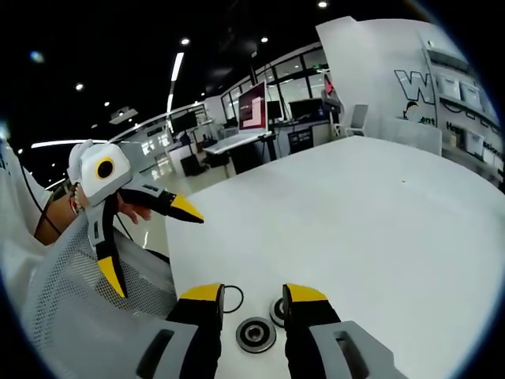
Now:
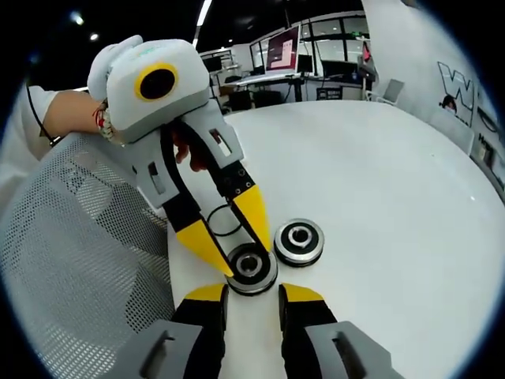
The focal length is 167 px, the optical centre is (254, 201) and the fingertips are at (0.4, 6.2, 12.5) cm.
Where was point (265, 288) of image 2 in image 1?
[269, 346]
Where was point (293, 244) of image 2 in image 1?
[282, 313]
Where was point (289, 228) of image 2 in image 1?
[279, 302]
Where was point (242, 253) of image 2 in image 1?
[248, 326]
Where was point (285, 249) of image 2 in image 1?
[278, 318]
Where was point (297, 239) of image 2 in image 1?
[285, 309]
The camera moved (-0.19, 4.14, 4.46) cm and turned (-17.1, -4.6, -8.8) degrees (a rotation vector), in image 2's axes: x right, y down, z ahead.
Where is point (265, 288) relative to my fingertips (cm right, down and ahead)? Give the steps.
Match in image 1: (269, 346)
Lens distortion: too large to triangulate
Depth by eye ≈ 11.7 cm
Right of the camera ≈ 0.9 cm
Down from the camera ≈ 6.7 cm
Offset = (right, down, depth) - fingertips = (0.9, 6.7, 11.7) - (0.4, 6.2, 12.5) = (0.5, 0.5, -0.8) cm
Is that point where the fingertips would close? yes
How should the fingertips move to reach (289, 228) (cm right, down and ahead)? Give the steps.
Match in image 1: (279, 302)
Lens distortion: too large to triangulate
Depth by eye ≈ 14.5 cm
Right of the camera = (x - centre x) × depth / focal length = (289 - 254) × 14.5 / 167 = 3.0 cm
Down from the camera = (y - centre y) × depth / focal length = (228 - 201) × 14.5 / 167 = 2.3 cm
Offset = (right, down, depth) - fingertips = (3.0, 2.3, 14.5) - (0.4, 6.2, 12.5) = (2.6, -3.9, 2.0) cm
Is that point where the fingertips would close? no
